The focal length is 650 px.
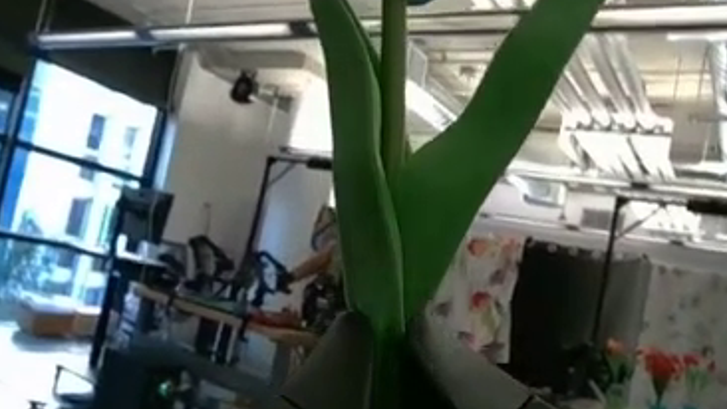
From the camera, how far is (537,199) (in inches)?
185.09

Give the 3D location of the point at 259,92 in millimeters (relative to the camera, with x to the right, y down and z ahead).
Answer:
(-850, -902, 5253)

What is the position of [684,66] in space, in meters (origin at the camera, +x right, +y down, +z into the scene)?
(1.650, -0.707, 3.434)

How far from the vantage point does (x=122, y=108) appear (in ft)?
17.04

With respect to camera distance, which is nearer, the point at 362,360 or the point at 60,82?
the point at 362,360

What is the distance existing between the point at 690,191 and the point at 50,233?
14.640ft

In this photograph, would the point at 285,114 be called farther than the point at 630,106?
Yes

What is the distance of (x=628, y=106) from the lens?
12.732 feet

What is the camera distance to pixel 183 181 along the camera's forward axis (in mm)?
4989

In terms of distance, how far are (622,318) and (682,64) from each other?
55.08 inches

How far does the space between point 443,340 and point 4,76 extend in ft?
17.09

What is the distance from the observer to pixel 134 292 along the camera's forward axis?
407.0 cm

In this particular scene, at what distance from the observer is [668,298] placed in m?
3.62

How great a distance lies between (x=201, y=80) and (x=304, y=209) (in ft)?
5.15

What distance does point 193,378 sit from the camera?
3584mm

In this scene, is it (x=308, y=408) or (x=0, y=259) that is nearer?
(x=308, y=408)

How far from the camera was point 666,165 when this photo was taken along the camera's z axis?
4.10m

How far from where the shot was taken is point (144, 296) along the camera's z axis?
156.37 inches

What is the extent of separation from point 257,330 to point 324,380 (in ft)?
10.58

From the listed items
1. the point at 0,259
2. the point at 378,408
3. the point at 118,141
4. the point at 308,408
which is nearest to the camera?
the point at 308,408

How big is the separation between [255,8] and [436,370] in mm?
4305

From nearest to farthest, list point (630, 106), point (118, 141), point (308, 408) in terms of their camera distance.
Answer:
1. point (308, 408)
2. point (630, 106)
3. point (118, 141)

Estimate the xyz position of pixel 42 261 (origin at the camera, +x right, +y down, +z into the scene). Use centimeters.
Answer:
(-242.3, 42.7, 473.7)
